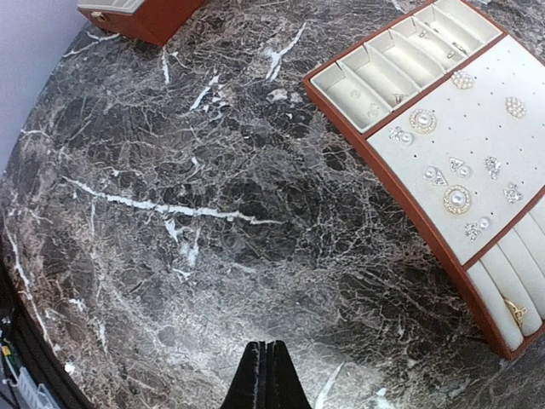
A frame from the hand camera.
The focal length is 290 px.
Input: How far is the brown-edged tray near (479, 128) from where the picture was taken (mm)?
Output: 133 millimeters.
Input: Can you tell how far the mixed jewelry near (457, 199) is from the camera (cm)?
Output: 13.0 centimeters.
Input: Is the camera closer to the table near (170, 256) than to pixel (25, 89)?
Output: Yes.
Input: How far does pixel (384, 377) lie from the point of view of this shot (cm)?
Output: 14.0 centimeters.
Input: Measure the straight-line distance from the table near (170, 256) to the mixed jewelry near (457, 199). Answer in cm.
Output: 19.4 centimeters.
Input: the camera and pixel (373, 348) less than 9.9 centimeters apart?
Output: No.
